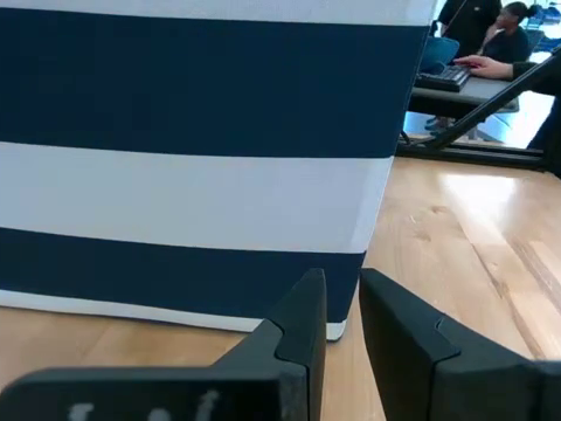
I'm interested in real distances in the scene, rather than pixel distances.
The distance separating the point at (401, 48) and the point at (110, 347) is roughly 27.2 centimeters.
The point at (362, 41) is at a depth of 14.2 centimeters.
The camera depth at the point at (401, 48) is 14.1 centimeters.
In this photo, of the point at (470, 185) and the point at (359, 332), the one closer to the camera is the point at (359, 332).
